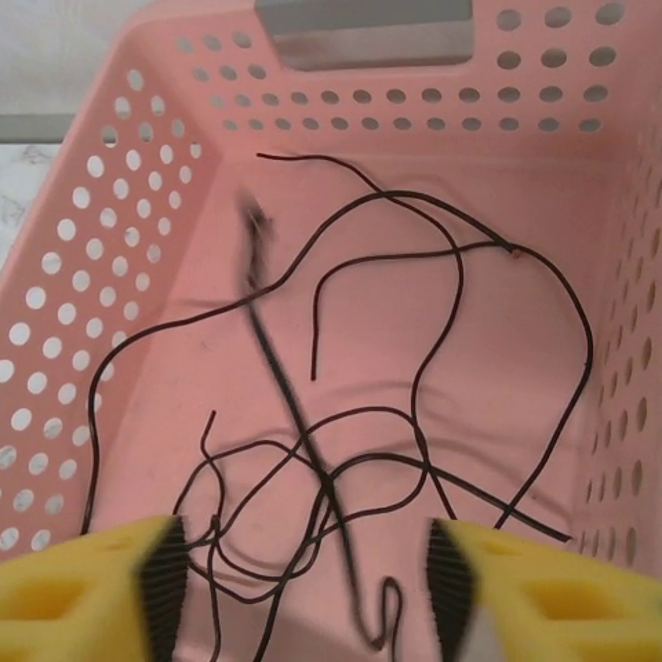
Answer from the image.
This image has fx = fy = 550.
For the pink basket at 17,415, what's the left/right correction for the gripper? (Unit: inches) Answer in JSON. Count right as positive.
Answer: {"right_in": -4.5}
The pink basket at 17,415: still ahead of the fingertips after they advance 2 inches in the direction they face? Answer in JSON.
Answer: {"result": true}
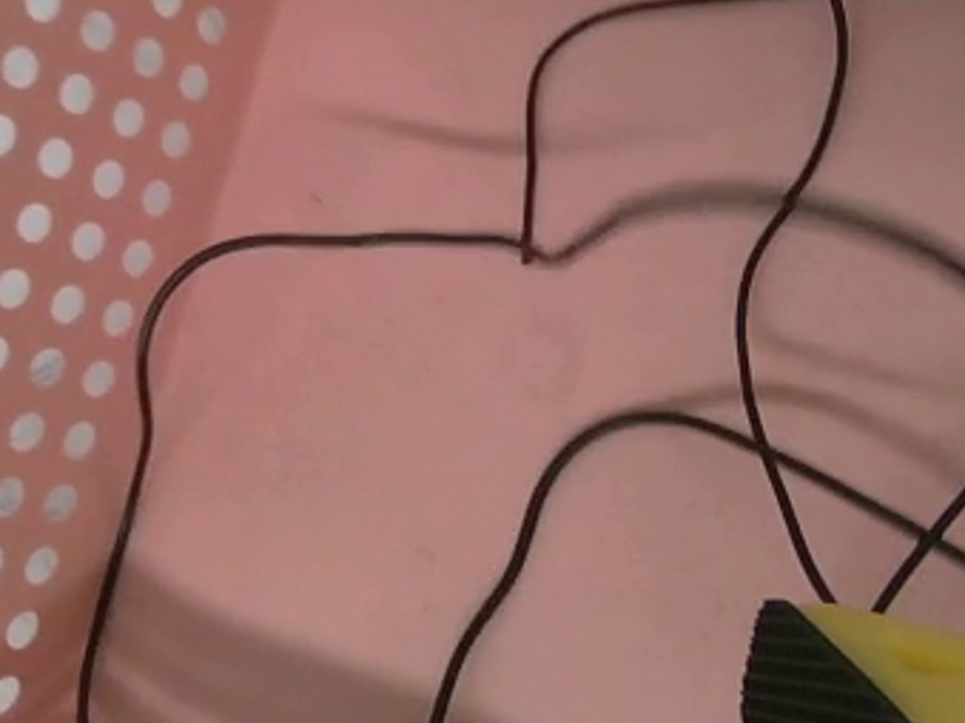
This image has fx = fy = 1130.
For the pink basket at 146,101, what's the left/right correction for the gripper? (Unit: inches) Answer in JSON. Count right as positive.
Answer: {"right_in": -1.9}
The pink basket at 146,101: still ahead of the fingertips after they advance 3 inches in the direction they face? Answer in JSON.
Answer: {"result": true}
